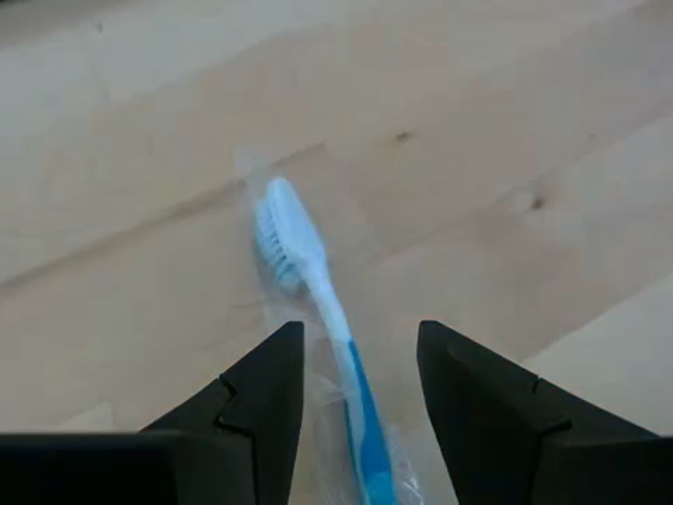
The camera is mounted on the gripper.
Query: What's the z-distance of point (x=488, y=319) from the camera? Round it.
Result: About 5in
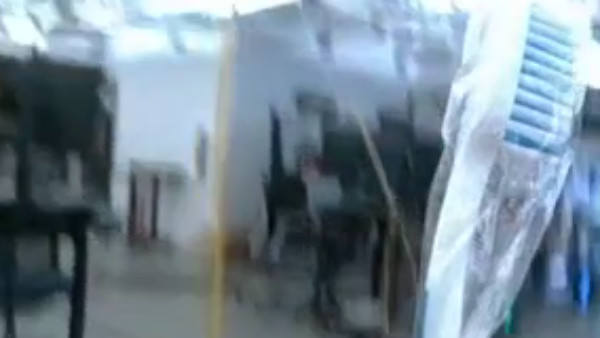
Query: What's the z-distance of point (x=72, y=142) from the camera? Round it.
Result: About 99in
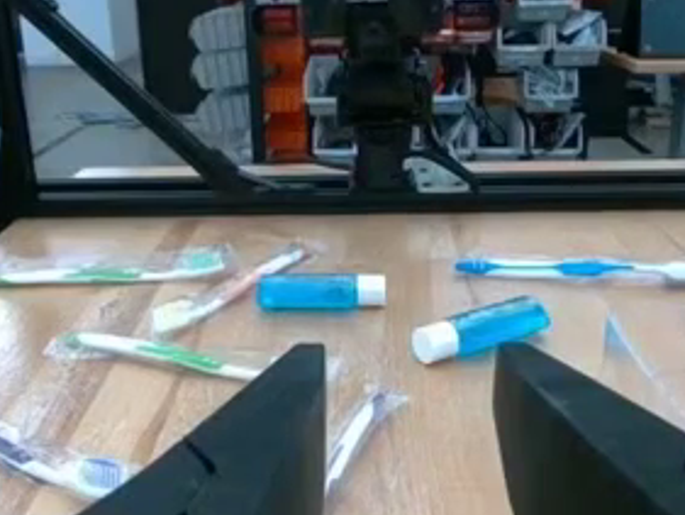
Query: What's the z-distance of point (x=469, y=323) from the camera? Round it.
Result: About 19in
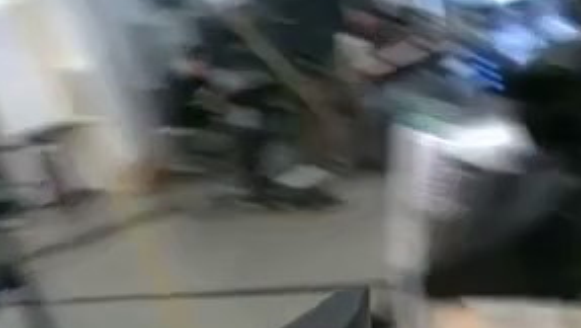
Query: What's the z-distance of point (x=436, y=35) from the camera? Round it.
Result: About 193in
